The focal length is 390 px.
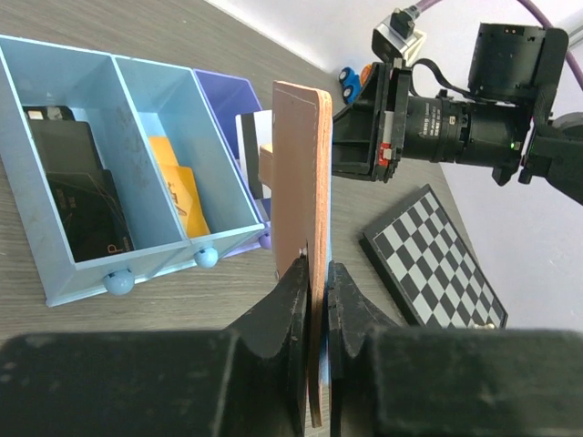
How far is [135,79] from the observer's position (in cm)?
35.0

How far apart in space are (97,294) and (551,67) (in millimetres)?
388

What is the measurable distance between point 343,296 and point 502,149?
0.284 m

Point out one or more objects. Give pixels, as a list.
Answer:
- holder (300,174)

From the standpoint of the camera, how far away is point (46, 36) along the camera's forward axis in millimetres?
372

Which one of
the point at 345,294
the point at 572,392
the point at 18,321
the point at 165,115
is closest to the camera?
the point at 572,392

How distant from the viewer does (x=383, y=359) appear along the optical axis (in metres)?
0.034

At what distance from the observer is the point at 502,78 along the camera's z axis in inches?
11.86

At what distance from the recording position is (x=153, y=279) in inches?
13.23

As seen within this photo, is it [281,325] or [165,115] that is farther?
[165,115]

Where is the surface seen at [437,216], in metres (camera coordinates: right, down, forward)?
(0.284, -0.005, 0.741)

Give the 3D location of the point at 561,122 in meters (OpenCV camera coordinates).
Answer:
(0.221, -0.079, 0.303)

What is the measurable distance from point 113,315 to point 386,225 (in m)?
0.406

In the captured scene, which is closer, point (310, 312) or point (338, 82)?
point (310, 312)

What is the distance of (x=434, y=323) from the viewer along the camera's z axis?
1.833 ft

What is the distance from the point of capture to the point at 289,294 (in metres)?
0.106

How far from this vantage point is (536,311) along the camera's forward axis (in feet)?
2.483

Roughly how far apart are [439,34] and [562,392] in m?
0.840
